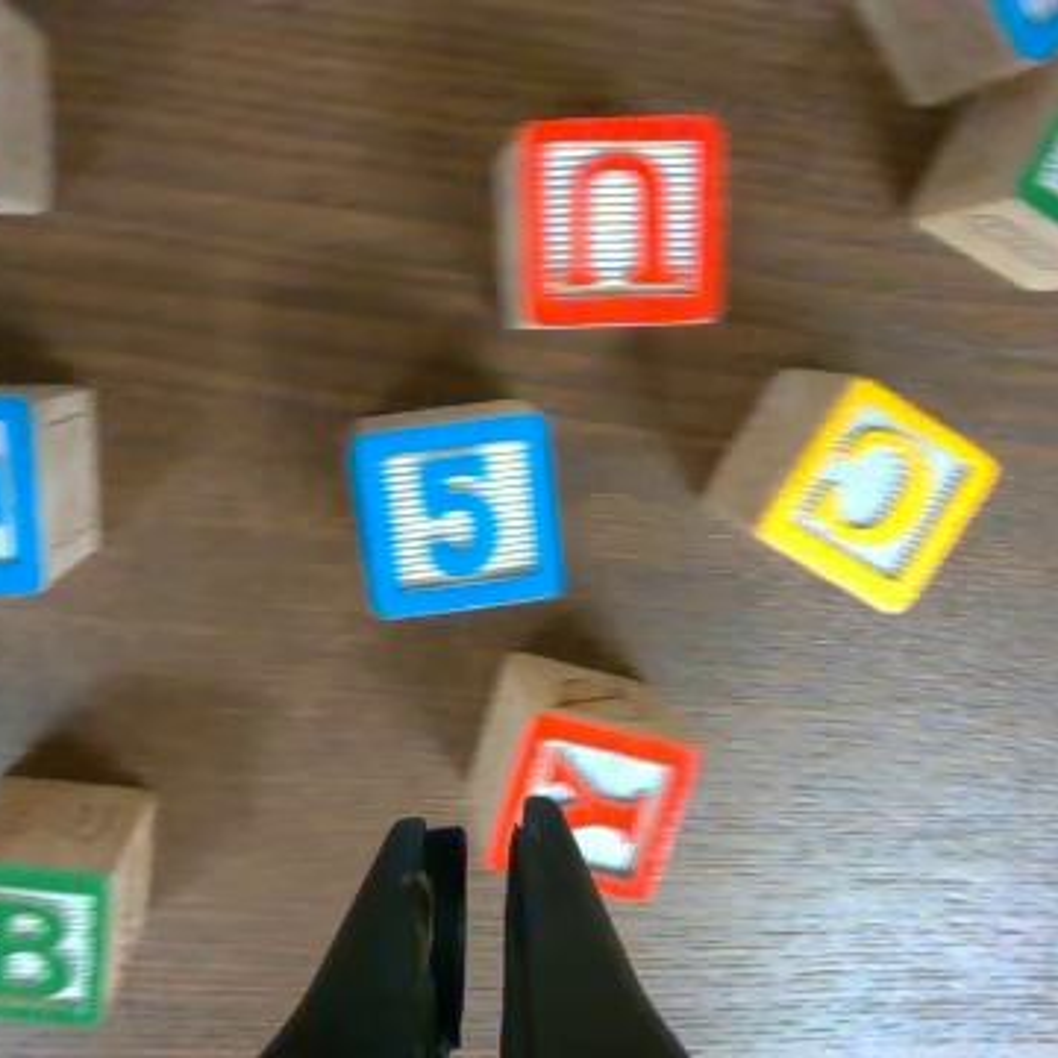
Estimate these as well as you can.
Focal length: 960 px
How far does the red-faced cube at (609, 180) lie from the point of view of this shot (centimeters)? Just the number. 14.2
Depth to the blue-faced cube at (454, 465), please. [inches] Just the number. 5.9
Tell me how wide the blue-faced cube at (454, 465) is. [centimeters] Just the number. 3.1
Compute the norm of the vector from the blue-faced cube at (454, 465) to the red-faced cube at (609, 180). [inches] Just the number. 1.9
